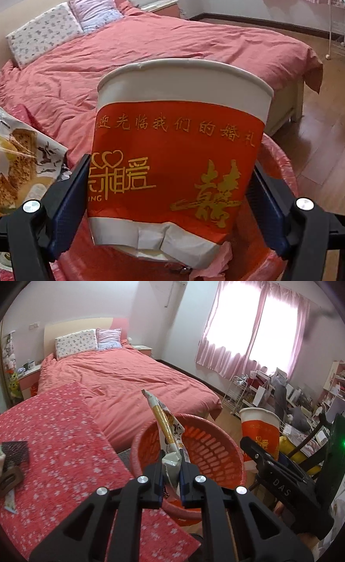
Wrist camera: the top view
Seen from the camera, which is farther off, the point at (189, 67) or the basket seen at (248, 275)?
The basket seen at (248, 275).
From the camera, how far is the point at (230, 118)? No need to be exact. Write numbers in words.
Nine centimetres.
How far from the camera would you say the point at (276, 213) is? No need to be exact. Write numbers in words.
Eight centimetres.
